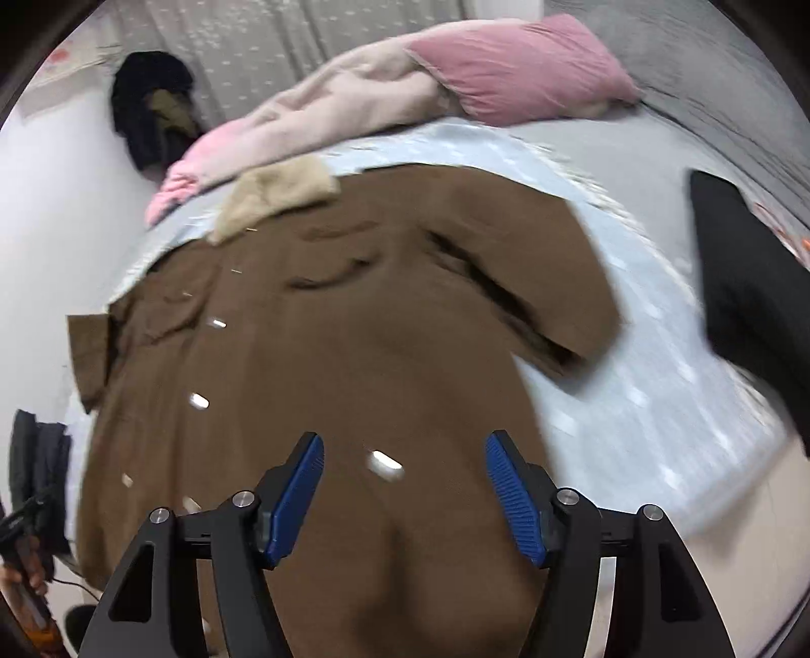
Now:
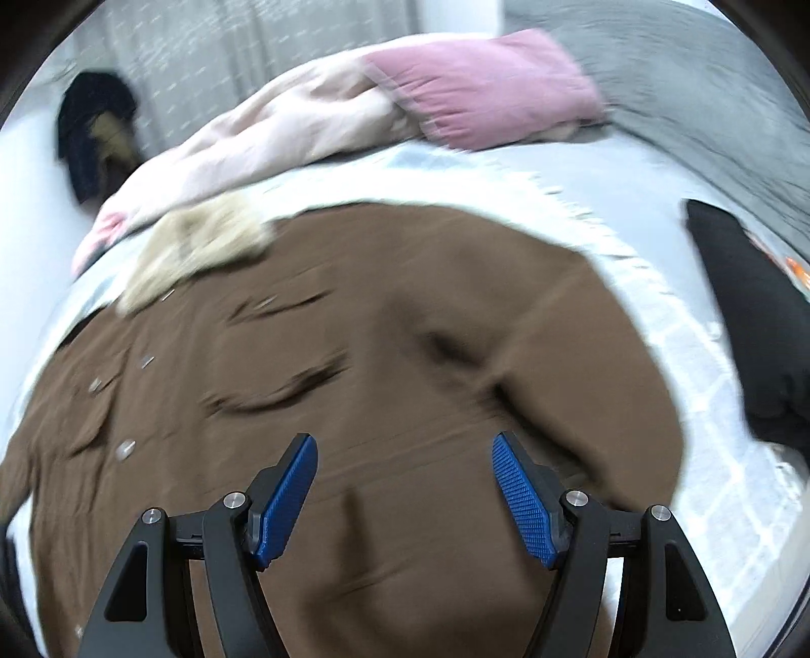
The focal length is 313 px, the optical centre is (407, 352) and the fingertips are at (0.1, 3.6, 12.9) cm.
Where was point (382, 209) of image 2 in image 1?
[424, 168]
